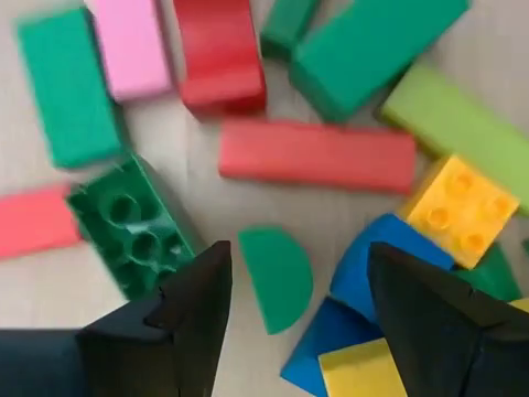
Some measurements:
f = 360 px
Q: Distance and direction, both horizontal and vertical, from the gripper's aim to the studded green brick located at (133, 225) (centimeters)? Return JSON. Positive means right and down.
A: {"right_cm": -6.0, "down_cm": -0.2}
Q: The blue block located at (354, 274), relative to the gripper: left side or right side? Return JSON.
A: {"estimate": "right"}
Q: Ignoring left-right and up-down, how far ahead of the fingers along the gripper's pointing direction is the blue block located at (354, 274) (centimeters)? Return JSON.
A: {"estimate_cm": 1.8}
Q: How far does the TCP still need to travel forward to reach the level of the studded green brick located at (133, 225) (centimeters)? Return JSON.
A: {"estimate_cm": 2.4}
